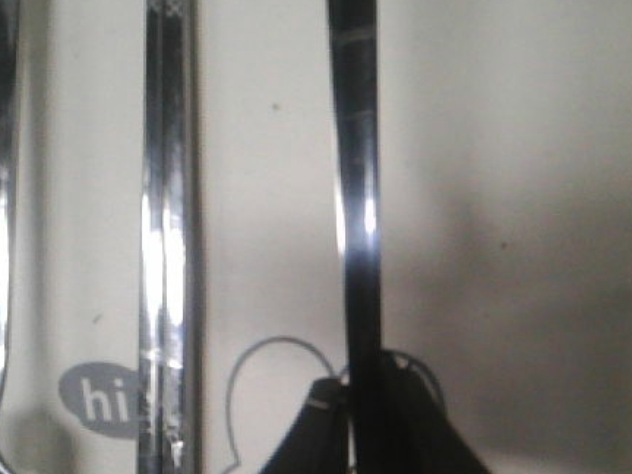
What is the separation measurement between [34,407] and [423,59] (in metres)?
0.12

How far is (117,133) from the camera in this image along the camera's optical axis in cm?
15.5

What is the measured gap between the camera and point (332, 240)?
144mm

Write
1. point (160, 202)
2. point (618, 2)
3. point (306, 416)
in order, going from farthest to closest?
point (160, 202) > point (618, 2) > point (306, 416)

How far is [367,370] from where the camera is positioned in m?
0.11

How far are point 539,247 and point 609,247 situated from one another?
0.48 inches

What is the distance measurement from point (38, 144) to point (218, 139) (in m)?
0.04

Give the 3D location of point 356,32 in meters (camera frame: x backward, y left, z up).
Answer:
(-0.092, -0.005, 0.026)

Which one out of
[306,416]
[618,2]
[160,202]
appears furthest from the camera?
[160,202]

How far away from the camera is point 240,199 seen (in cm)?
14.9

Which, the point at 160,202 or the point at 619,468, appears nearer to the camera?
the point at 619,468

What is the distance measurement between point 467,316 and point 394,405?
3.2cm

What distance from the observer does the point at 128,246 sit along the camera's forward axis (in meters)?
0.16

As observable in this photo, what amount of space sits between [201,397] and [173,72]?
0.07 m

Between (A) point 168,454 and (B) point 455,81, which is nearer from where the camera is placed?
(B) point 455,81

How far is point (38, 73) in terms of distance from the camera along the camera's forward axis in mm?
158

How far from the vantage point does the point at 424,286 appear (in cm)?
14.0

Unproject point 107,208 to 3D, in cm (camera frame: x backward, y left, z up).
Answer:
(-15.9, 4.5, 0.6)

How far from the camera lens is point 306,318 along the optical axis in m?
0.15

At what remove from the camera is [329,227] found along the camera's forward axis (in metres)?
0.14

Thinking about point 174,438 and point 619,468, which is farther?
point 174,438

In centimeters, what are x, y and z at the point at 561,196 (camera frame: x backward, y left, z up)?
(-12.8, -4.4, 0.7)

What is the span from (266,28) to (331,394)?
2.89 inches
